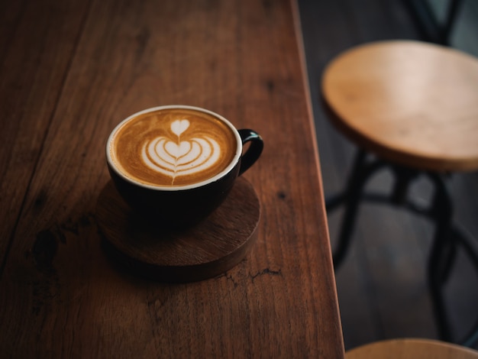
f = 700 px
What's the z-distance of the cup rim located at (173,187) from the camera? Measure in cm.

48.9 cm

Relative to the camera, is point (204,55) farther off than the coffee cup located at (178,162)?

yes

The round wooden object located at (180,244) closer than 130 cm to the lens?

yes

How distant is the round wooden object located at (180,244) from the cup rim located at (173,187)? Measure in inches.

2.2 in

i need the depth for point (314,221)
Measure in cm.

57.1 cm

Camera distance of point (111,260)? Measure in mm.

532 mm

